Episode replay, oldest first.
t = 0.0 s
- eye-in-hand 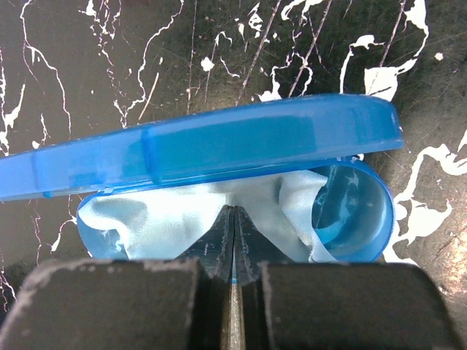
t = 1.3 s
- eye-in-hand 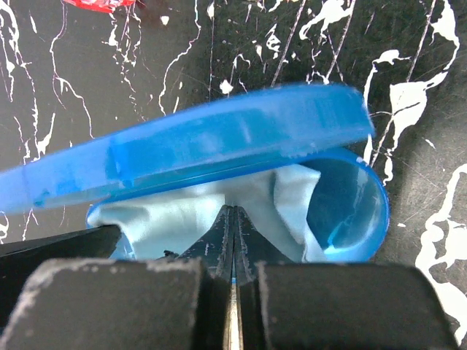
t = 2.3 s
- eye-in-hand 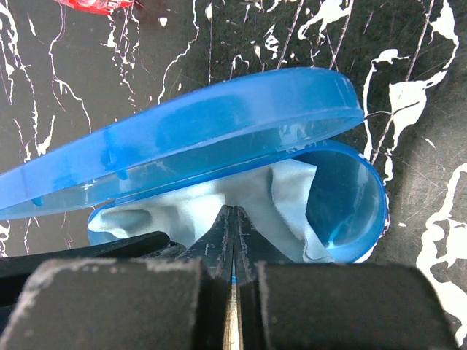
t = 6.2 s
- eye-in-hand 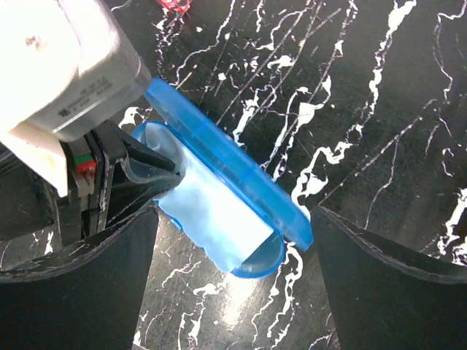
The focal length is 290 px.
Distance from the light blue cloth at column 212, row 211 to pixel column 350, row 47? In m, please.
about 0.18 m

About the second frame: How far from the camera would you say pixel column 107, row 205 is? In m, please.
about 0.16 m

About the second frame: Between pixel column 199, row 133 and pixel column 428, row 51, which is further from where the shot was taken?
pixel column 428, row 51

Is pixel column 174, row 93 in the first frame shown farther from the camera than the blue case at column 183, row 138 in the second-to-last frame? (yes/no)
yes

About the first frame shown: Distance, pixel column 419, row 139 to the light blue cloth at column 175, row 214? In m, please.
about 0.12 m

